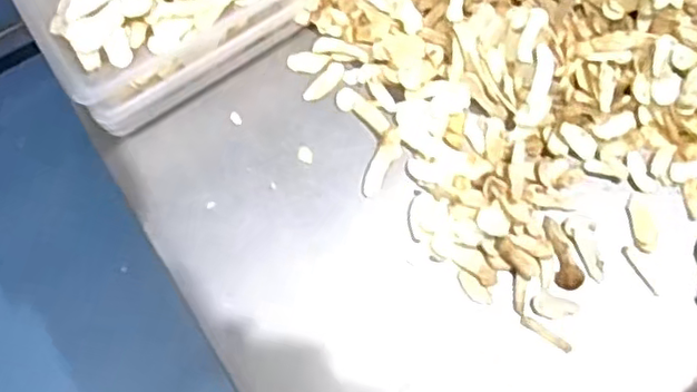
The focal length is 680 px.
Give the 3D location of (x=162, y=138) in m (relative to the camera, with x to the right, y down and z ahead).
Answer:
(-0.170, -0.053, 0.619)

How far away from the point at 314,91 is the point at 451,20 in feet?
0.466

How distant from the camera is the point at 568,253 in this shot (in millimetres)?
603

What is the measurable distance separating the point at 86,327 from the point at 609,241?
3.279 ft

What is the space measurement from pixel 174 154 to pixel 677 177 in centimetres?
45.7

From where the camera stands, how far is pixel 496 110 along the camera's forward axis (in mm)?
638

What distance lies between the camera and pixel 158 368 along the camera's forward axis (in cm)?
125.5

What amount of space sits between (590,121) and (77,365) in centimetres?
103.6

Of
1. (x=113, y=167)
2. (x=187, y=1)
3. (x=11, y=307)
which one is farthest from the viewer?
(x=11, y=307)

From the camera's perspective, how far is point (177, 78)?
1.915 ft

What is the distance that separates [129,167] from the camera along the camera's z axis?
1.999 ft

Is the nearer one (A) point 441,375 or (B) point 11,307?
(A) point 441,375

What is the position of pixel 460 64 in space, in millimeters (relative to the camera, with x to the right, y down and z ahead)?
(104, -123, 630)

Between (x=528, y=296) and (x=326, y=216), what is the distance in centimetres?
18.5

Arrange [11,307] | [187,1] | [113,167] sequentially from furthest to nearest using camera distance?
[11,307], [113,167], [187,1]

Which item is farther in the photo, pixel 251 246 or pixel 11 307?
pixel 11 307

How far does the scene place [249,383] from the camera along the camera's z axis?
1.864ft

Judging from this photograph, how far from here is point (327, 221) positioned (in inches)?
23.83

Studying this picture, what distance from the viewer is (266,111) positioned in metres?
0.634

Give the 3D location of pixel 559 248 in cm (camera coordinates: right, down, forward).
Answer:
(18.3, 4.5, 60.4)

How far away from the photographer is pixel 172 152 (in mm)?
619

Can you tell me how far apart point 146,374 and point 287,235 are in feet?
2.555
